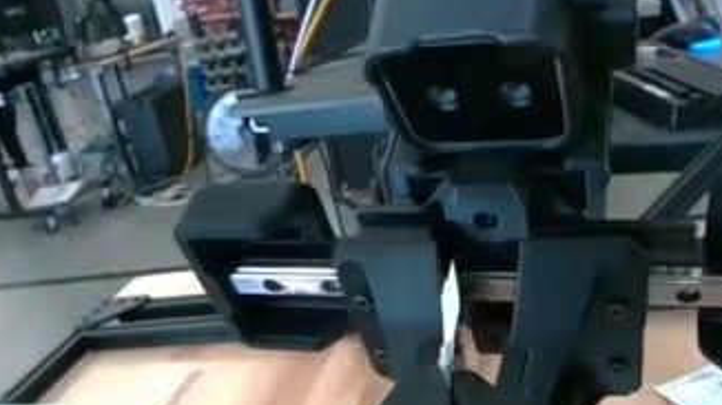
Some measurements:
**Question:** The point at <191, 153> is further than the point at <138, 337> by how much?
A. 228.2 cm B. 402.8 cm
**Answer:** B.

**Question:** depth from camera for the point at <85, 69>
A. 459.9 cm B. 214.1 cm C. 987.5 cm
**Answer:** A.

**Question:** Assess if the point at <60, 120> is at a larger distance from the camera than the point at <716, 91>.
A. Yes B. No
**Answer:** A.

